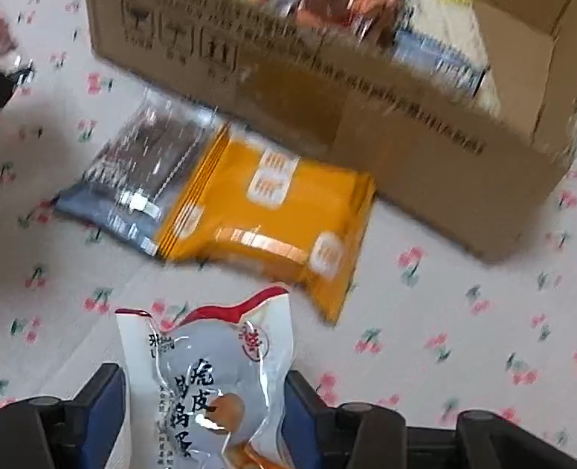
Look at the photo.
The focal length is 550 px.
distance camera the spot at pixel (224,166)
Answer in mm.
247 mm.
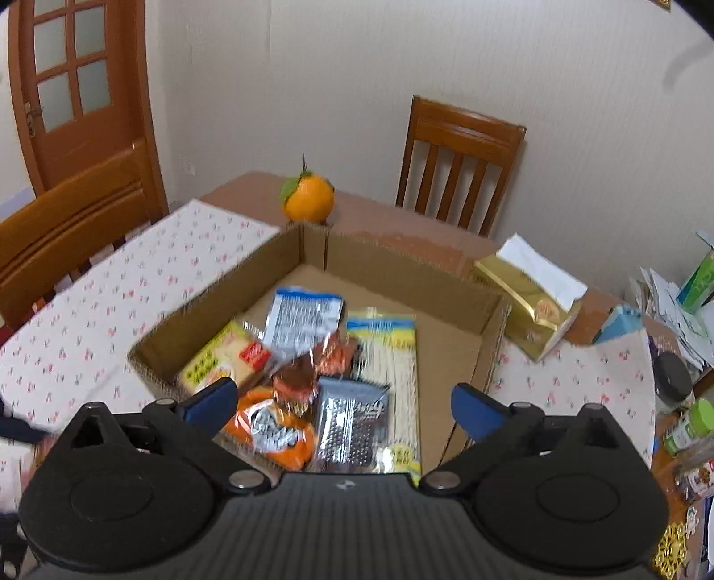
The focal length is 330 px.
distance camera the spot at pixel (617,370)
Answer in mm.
298 mm.
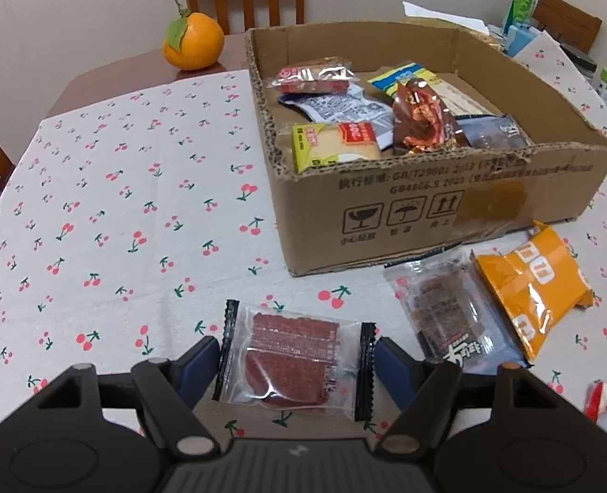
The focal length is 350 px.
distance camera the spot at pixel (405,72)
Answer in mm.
297 mm.
